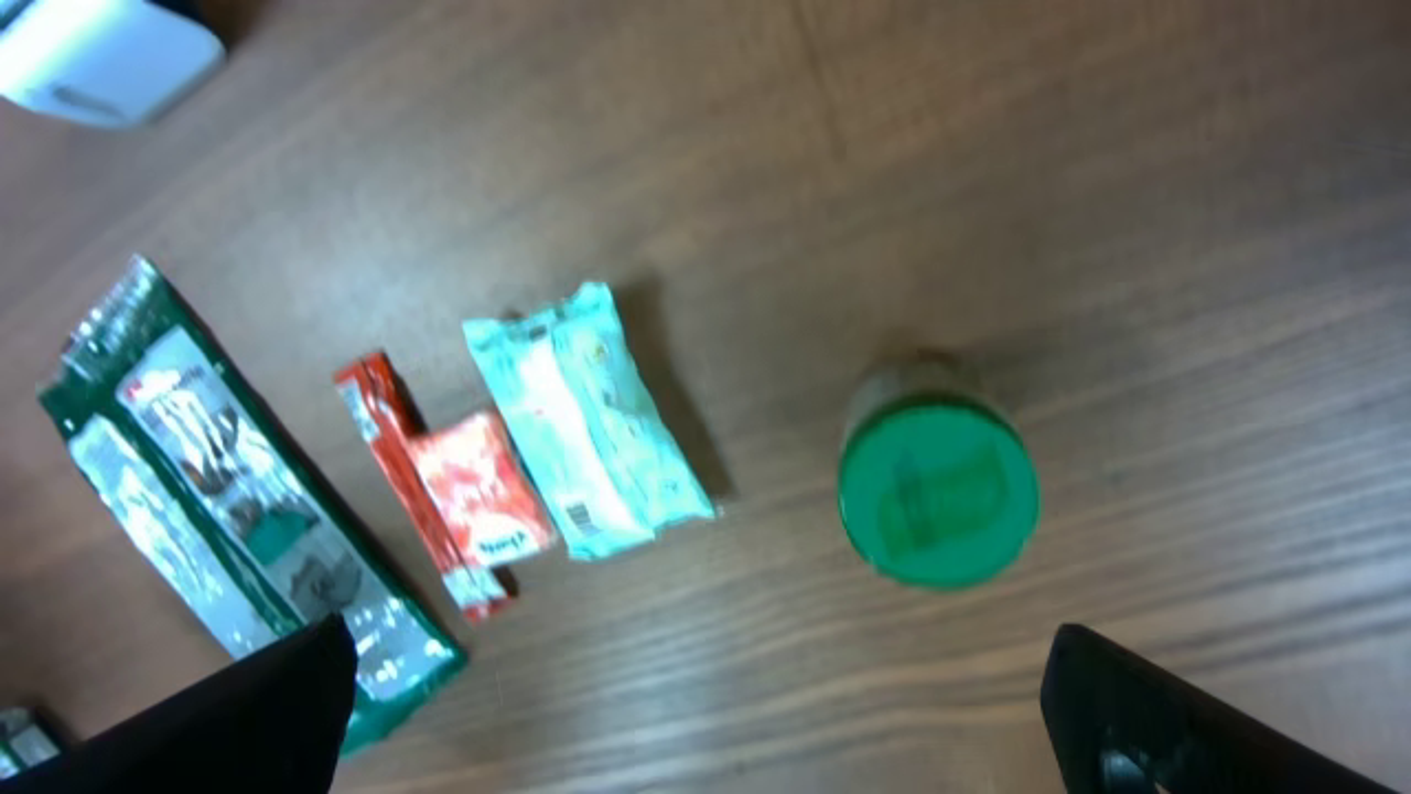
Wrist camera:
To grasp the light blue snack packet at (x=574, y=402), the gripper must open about 2.8 inches.
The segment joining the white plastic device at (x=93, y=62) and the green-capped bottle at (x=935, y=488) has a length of 15.8 inches.
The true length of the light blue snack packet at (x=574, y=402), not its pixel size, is 4.6 inches.
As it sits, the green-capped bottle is 3.3 inches tall.
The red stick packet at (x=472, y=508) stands 1.0 inches high.
